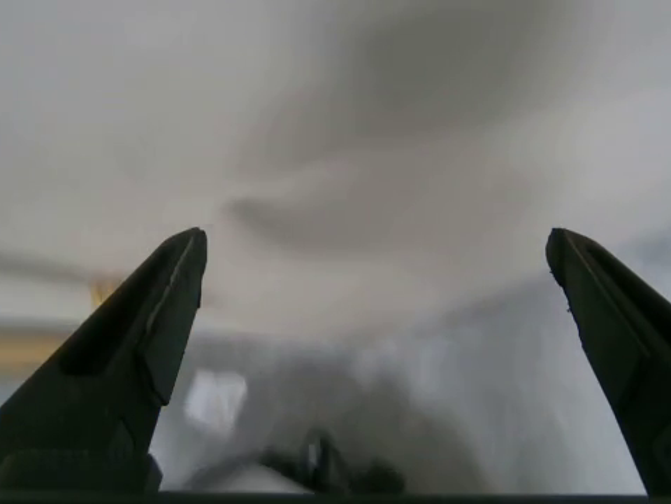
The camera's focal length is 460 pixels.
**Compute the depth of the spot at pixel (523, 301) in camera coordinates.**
71.7cm

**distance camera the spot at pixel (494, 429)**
69.2cm

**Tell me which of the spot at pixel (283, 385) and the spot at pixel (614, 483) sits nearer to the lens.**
the spot at pixel (614, 483)

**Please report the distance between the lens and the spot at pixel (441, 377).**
73.8cm

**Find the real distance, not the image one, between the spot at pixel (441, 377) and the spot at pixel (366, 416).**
14.0cm

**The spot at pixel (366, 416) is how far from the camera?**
76.1cm

